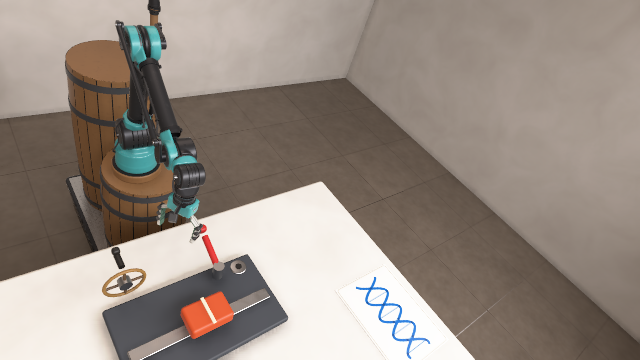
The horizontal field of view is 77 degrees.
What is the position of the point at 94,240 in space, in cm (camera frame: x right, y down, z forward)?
(-117.8, 31.6, 209.0)

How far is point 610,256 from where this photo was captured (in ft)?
9.580

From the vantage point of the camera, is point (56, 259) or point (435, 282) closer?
point (56, 259)

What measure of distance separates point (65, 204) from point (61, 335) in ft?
5.005

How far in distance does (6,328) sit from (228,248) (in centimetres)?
65.8

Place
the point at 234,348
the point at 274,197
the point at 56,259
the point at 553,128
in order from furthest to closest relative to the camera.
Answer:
the point at 553,128, the point at 56,259, the point at 274,197, the point at 234,348

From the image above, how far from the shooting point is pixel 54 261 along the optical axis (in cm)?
211.4

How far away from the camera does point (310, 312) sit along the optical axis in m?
1.375

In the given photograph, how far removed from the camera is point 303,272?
58.44 inches

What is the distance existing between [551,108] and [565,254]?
1.156 meters

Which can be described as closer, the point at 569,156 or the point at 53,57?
the point at 53,57

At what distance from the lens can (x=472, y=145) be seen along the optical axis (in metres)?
3.560

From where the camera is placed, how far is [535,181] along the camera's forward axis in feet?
10.525

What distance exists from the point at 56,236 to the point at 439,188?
9.439ft

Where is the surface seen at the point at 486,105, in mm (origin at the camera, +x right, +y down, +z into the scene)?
(1403, -628, 3372)

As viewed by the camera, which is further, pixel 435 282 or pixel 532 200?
pixel 532 200

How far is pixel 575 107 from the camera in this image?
2864 mm

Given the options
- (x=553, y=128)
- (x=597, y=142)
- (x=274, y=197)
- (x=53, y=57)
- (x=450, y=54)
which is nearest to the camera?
(x=274, y=197)

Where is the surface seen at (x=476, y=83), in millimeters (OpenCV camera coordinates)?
(1327, -818, 3393)

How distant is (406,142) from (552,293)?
5.878 feet

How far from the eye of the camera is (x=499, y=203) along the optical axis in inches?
137.55

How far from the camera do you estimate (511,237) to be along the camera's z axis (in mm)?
3366

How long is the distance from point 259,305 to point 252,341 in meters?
0.110
